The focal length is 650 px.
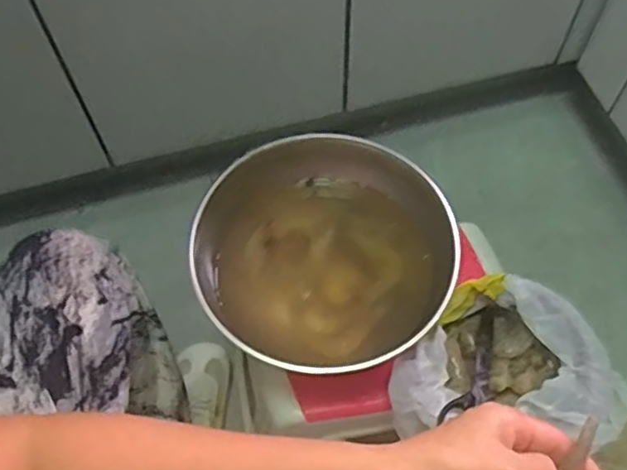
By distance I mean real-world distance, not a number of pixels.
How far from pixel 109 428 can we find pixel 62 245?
0.268m

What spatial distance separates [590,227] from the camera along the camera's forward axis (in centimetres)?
107.7

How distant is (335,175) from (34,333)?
342 millimetres

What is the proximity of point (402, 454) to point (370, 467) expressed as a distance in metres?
0.021

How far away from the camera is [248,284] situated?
69.0 centimetres

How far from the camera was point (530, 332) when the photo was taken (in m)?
0.652

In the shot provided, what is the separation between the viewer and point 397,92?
109.4 centimetres

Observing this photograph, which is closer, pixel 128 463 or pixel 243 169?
pixel 128 463

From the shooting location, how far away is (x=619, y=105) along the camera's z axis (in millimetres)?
1034

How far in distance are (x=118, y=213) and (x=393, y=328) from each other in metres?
0.641

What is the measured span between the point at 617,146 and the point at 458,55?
0.320 m

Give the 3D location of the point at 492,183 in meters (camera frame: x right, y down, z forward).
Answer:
(0.315, -0.090, 1.140)

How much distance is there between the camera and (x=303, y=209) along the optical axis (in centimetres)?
71.3

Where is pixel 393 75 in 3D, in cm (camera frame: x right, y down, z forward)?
(13.1, -25.7, 105.9)

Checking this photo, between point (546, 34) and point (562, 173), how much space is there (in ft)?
0.755

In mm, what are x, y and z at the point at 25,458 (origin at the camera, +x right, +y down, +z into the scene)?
(-144, 113, 326)

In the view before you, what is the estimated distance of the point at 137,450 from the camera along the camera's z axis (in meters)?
0.341

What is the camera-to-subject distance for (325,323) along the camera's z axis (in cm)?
66.7

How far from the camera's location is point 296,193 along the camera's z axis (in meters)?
0.709
